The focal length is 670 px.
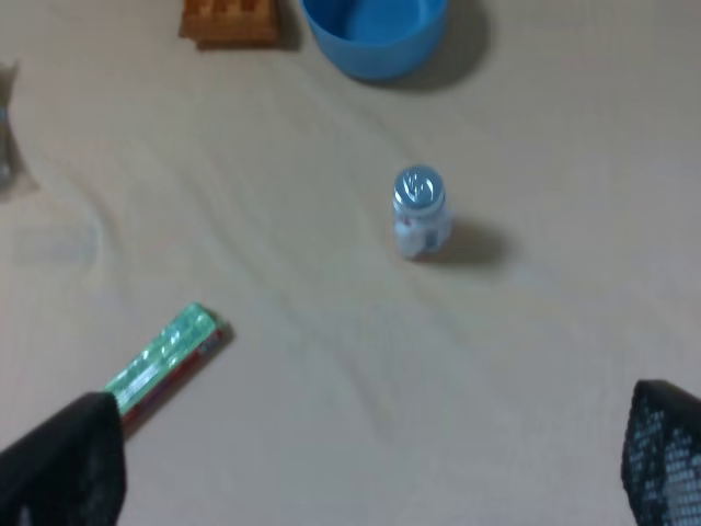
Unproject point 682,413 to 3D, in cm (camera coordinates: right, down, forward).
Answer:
(5.3, 2.4, 10.8)

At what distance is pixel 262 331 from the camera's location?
18.83 inches

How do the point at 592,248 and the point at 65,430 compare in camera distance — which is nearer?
the point at 65,430

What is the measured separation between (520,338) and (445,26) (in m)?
0.249

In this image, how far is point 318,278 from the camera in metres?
0.487

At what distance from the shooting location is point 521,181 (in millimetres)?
496

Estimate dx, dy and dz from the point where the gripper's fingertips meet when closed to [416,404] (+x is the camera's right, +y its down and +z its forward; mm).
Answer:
(41, 66, 333)

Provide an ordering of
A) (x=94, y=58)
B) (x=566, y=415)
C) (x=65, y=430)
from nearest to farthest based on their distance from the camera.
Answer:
(x=65, y=430)
(x=566, y=415)
(x=94, y=58)

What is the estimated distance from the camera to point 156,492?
1.479 ft

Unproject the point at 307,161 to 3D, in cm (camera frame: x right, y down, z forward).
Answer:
(-3.5, -7.9, 51.6)

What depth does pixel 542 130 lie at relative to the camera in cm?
50.7

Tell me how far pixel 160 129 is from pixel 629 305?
376mm

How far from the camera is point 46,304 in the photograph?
1.639 ft

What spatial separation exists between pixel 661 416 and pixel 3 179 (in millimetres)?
540

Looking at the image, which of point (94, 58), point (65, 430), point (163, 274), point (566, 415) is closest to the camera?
point (65, 430)

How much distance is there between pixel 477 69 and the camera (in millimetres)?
528

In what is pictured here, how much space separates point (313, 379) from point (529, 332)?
15.3cm

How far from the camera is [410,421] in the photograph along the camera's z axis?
450 millimetres

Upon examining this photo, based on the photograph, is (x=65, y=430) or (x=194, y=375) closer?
(x=65, y=430)

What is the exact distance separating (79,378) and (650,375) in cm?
39.3

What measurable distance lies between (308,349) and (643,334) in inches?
9.00

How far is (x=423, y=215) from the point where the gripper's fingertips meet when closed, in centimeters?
30.5

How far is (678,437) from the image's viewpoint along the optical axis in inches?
4.28

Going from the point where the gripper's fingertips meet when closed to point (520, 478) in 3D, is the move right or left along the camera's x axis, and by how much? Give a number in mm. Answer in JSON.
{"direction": "right", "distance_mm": 106}

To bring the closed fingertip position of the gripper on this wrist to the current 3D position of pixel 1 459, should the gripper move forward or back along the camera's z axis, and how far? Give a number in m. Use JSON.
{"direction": "back", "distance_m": 0.027}

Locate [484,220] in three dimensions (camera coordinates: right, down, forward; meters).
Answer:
(0.097, -0.031, 0.489)

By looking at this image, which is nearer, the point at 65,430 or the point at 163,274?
the point at 65,430
